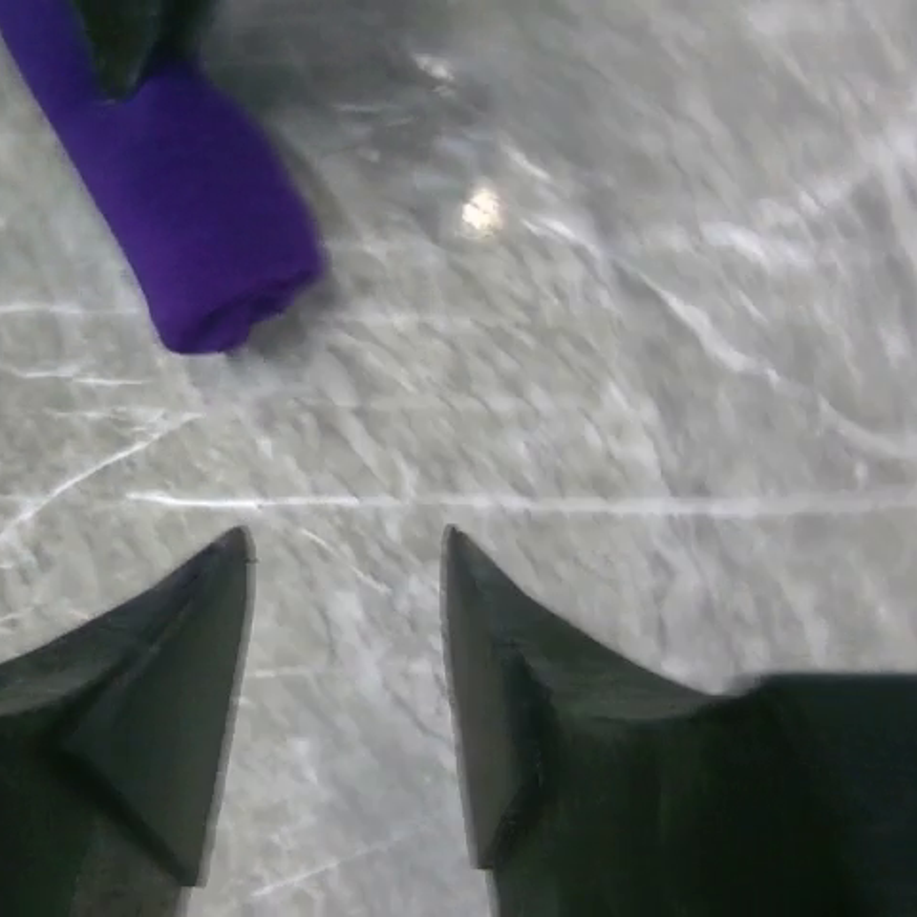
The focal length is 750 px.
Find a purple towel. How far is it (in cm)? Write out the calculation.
Location: (191, 190)
Endpoints: (88, 187), (238, 107)
Span in pixels = sqrt((238 - 88)^2 + (187 - 107)^2) = 170 px
Actual span: about 6.0 cm
Depth = focal length * actual span / span in pixels = 750 * 6.0 / 170 = 26.5 cm
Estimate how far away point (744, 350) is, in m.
0.293
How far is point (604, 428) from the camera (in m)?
0.302
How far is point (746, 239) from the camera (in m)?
0.288
